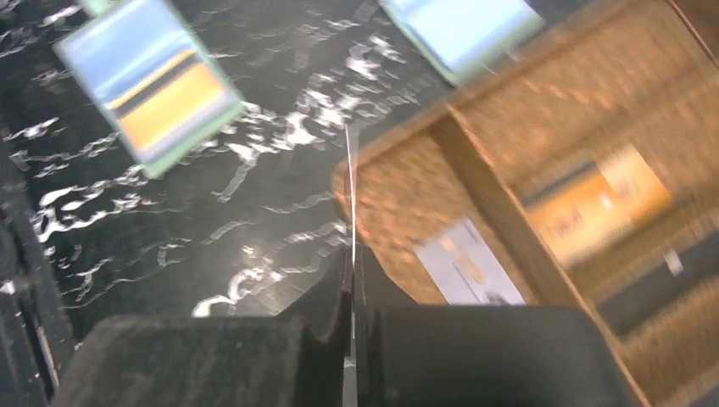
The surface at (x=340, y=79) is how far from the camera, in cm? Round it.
Roughly 33 cm
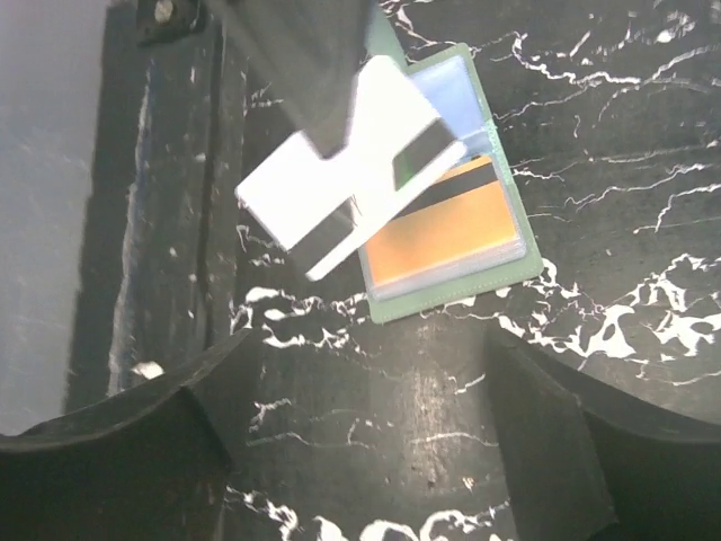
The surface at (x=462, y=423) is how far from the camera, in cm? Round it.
Roughly 27 cm
